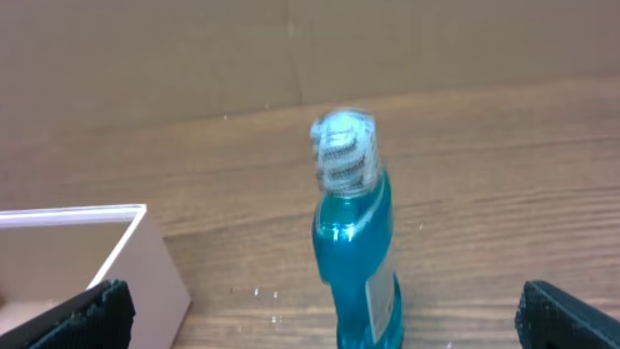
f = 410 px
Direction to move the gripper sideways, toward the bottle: right.
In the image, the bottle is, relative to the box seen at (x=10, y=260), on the right.
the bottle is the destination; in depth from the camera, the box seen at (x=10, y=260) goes closer
